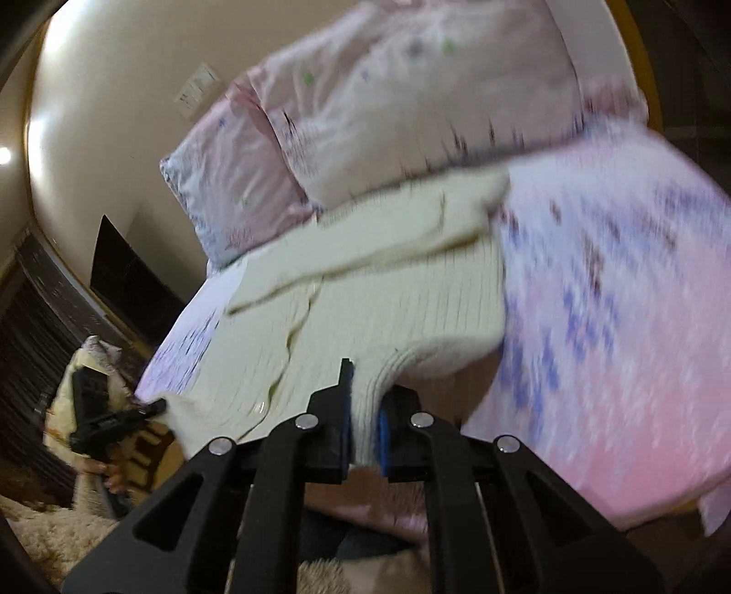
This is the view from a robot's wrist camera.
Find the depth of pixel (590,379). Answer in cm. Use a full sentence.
Pixel (590,379) lies at roughly 12.7 cm from the camera.
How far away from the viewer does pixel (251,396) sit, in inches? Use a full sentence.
From where the picture was taken, pixel (251,396) is about 10.8 in away.
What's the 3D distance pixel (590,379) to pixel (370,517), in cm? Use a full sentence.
A string stretched from pixel (590,379) to pixel (370,517) would measure 16.4 cm.
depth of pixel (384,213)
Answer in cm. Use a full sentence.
Pixel (384,213) has a depth from the camera of 40.6 cm.
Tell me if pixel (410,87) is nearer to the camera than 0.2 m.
No
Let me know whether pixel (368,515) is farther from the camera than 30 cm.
No
